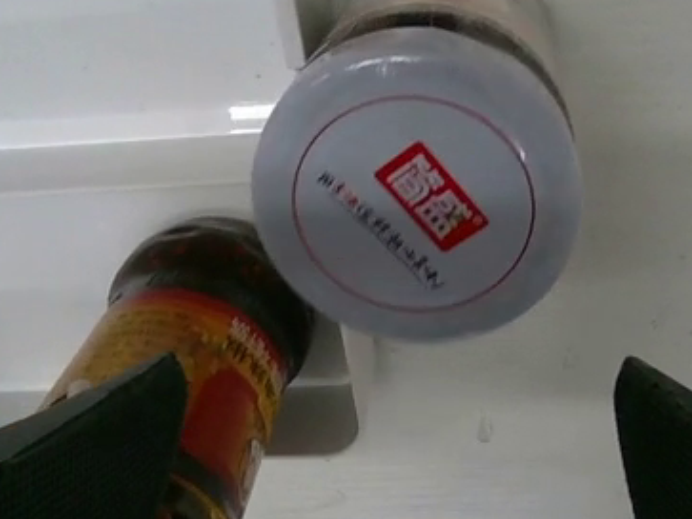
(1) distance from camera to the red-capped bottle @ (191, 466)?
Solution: 172 mm, roughly.
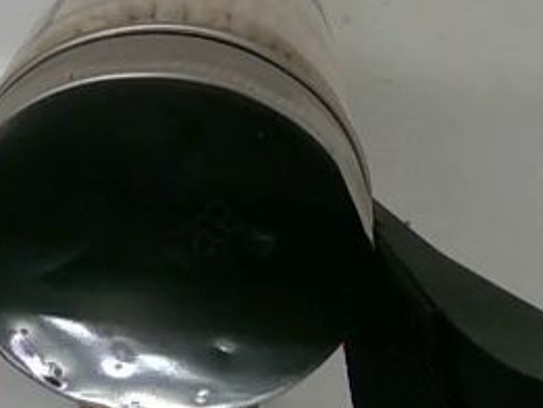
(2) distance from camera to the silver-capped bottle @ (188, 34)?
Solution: 119 mm, roughly.
